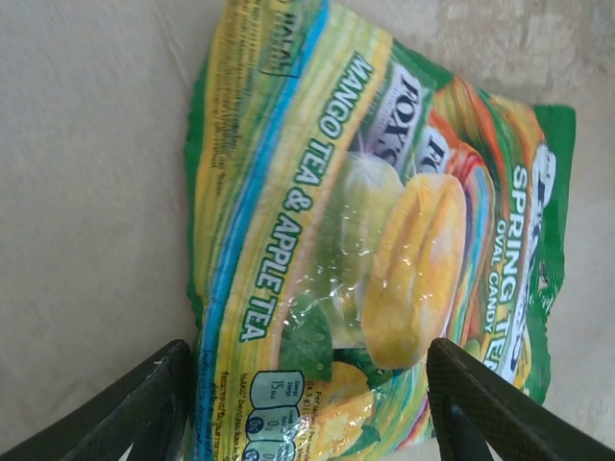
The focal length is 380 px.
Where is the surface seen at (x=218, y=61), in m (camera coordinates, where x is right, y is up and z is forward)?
(-0.018, 0.035, 0.079)

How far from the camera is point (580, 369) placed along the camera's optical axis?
0.712ft

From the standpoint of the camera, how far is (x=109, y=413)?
60mm

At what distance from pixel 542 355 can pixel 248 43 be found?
15.9 cm

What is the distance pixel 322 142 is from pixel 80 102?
0.180 feet

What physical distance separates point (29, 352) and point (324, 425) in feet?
0.224

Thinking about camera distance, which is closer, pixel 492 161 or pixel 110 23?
pixel 110 23

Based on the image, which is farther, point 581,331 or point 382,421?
point 581,331

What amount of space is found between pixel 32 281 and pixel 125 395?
0.036 m

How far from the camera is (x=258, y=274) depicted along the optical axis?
0.248 feet

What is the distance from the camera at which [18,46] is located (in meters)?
0.077

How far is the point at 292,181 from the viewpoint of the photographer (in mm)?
76

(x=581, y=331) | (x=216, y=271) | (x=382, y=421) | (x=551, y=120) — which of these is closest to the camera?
(x=216, y=271)

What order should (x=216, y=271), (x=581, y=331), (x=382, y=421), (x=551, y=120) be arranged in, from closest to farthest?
(x=216, y=271)
(x=382, y=421)
(x=551, y=120)
(x=581, y=331)

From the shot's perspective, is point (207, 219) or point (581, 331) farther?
point (581, 331)

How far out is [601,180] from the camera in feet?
0.697

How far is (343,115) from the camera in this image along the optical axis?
3.11 inches

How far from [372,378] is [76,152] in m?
0.086

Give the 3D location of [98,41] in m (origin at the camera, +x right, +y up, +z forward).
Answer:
(-0.046, 0.042, 0.084)

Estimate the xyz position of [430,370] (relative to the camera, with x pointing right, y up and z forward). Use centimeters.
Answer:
(3.0, -3.4, 8.9)

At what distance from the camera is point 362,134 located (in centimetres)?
8.2

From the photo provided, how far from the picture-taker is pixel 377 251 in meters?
0.085
